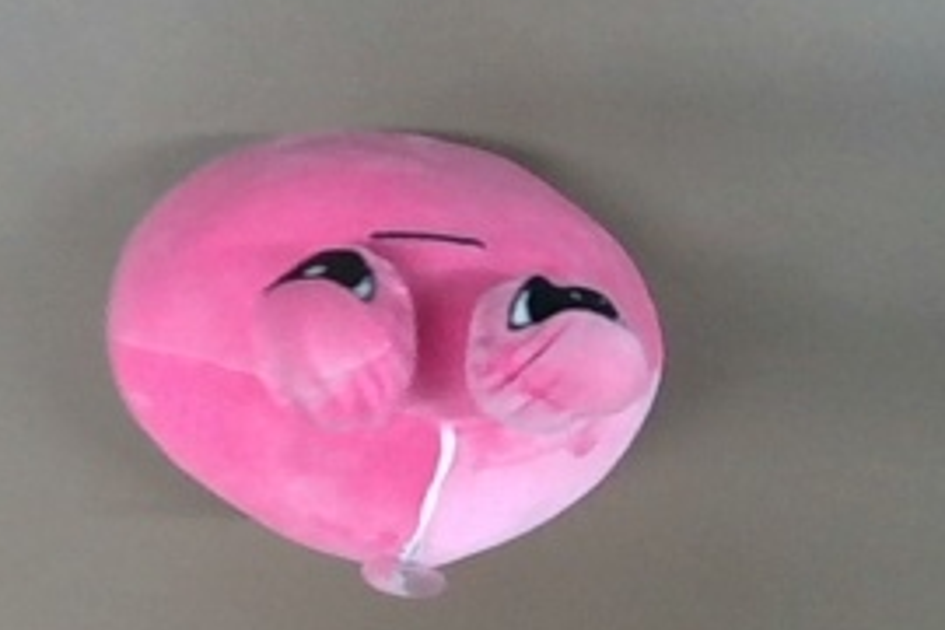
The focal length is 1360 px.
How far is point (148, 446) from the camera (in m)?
0.560
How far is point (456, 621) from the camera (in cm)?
58.4
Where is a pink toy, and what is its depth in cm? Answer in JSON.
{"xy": [376, 334], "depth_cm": 35.4}
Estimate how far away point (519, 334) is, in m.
0.368
